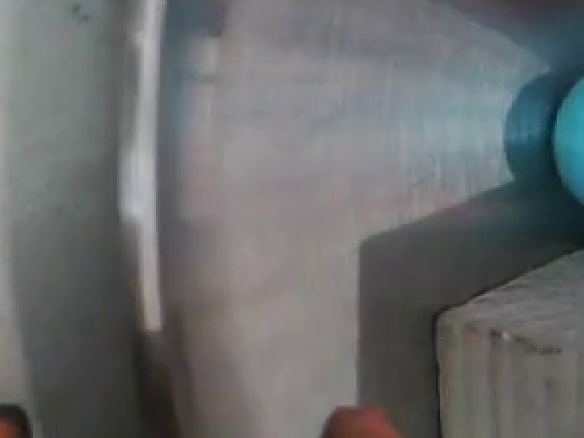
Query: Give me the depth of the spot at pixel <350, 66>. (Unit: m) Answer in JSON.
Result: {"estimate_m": 0.151}
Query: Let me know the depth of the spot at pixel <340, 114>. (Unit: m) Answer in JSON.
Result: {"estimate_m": 0.151}
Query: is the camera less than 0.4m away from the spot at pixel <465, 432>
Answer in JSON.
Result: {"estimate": true}
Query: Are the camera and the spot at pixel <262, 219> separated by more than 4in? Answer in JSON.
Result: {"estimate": true}
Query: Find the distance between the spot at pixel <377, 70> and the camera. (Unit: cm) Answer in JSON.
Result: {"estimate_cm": 15.5}
